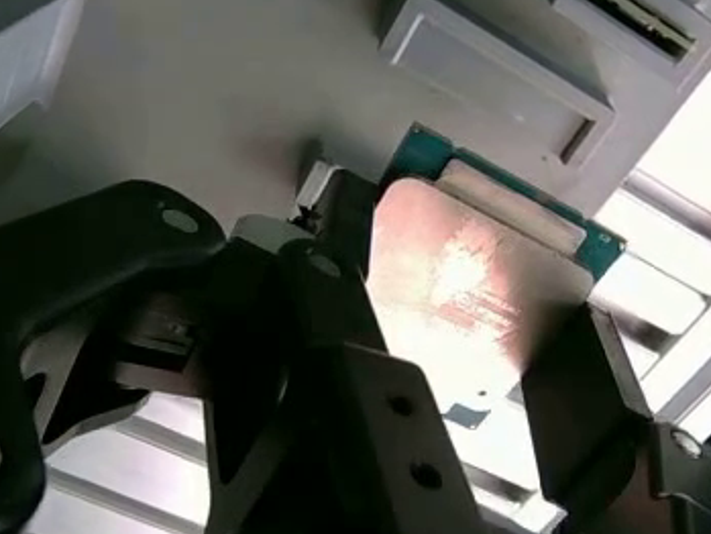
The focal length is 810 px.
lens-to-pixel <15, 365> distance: 77 mm
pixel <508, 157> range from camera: 203 mm
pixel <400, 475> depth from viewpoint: 75 mm
